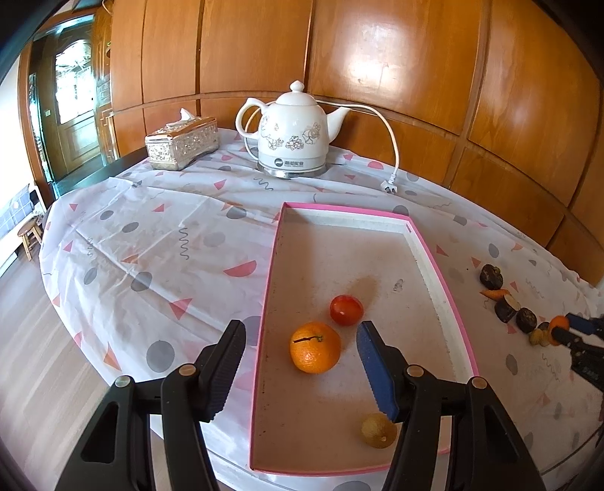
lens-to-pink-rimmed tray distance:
0.29 m
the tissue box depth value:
0.44 m
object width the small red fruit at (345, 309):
0.03 m
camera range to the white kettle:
0.38 m
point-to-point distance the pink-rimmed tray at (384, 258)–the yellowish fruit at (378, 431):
0.21 m
